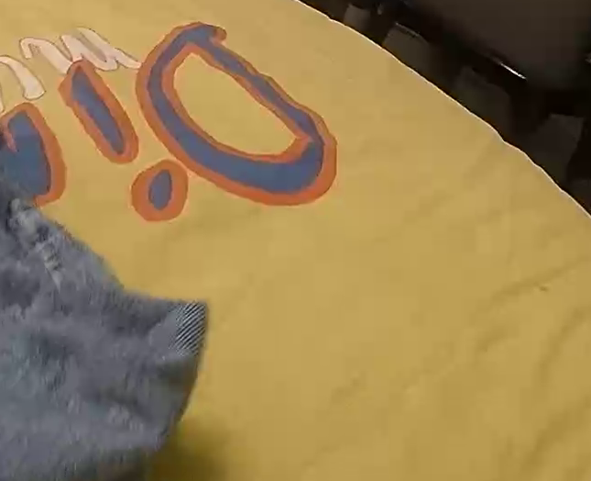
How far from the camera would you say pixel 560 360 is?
288mm

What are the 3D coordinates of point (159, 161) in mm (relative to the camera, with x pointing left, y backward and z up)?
(77, -320, 48)

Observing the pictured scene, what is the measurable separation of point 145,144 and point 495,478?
263mm

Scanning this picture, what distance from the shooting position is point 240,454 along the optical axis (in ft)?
0.663

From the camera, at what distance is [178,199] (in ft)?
0.979

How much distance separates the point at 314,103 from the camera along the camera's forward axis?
1.368 feet

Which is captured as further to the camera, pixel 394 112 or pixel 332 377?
pixel 394 112

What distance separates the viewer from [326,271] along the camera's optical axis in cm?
28.4

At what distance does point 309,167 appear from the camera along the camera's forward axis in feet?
1.145

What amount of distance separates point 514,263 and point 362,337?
13.6 cm

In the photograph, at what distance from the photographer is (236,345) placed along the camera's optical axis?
0.782 feet

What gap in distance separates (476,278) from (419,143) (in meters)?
0.138

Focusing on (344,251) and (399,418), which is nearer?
(399,418)

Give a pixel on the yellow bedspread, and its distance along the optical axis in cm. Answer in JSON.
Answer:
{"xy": [425, 324], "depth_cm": 27.6}

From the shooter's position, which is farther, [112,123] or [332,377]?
[112,123]

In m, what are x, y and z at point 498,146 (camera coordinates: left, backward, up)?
(-0.172, -0.458, 0.086)

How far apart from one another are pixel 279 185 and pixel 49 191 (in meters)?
0.128

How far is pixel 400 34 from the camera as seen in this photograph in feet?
4.945
